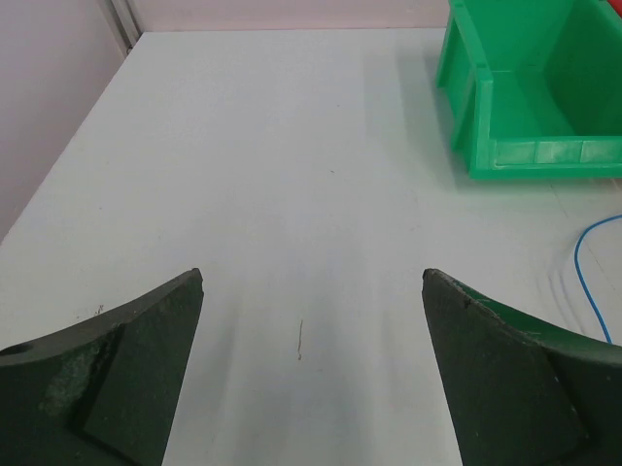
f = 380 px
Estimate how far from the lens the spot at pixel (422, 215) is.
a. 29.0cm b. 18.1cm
a.
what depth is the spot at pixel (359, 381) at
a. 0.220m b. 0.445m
a.
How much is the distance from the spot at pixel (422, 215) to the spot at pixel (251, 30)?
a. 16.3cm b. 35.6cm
b.
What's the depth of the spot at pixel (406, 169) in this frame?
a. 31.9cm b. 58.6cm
a.
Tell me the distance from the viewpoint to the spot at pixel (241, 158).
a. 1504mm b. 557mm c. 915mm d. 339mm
d.
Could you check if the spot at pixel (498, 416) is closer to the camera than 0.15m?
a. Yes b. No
a.
